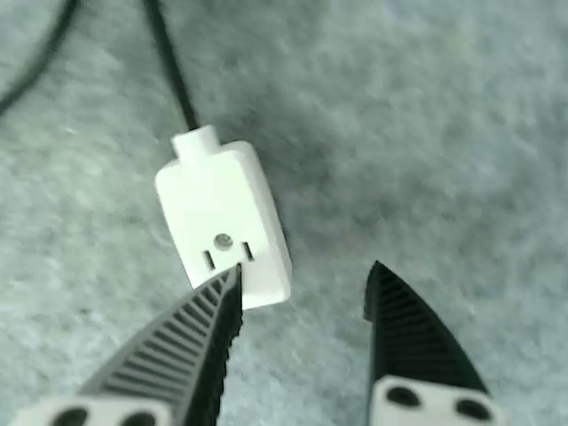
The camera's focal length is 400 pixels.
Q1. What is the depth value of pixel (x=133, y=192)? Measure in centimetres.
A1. I'd estimate 13 cm.

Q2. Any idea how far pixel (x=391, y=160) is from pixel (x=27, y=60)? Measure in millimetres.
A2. I'd say 115 mm.

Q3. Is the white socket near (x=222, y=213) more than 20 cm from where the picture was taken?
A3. nope

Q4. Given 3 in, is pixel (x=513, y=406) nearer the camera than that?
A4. nope

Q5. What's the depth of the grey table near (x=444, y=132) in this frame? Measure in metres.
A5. Approximately 0.12 m.

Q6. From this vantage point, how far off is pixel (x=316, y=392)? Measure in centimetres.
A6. That's 16 cm.

